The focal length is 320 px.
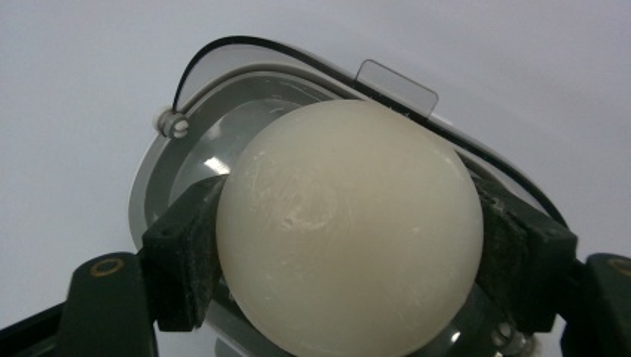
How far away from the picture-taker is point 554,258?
0.217 ft

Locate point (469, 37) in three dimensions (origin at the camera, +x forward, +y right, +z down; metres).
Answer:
(0.146, 0.070, -0.064)

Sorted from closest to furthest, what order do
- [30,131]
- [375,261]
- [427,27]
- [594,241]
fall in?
[375,261] < [594,241] < [427,27] < [30,131]

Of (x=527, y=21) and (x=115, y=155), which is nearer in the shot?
(x=527, y=21)

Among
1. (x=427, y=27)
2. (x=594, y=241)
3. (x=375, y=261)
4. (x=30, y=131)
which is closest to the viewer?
(x=375, y=261)

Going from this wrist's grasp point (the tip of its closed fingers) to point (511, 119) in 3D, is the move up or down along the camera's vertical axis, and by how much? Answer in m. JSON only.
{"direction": "up", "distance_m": 0.032}

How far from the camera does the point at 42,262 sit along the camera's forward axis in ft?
0.547

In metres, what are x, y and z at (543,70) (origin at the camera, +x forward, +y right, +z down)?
(0.139, 0.099, -0.047)

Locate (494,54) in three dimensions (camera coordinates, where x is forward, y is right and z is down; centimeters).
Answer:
(14.3, 8.0, -5.5)

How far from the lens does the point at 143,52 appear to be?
17.6 centimetres

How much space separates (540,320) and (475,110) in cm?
9.5

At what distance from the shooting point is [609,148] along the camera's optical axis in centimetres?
13.1

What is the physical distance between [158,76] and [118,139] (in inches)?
1.55

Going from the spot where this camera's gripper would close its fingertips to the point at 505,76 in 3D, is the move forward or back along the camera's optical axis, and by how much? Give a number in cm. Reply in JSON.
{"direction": "forward", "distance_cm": 2.9}

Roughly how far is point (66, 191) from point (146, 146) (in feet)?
0.168

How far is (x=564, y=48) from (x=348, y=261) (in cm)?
14.2

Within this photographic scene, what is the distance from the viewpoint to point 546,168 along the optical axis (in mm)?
133

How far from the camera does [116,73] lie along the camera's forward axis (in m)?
0.178

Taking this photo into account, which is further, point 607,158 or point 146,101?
point 146,101

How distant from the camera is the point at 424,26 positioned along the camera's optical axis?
150 millimetres

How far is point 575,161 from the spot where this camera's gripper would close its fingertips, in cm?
10.1

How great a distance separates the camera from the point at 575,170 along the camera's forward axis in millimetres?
131

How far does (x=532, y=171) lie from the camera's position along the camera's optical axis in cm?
13.4

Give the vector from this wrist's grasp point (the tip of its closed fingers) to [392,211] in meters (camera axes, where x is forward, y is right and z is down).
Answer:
(-0.041, 0.008, 0.001)

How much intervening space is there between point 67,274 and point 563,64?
253 millimetres

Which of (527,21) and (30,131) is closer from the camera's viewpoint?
(527,21)

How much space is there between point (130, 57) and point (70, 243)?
10.4 centimetres
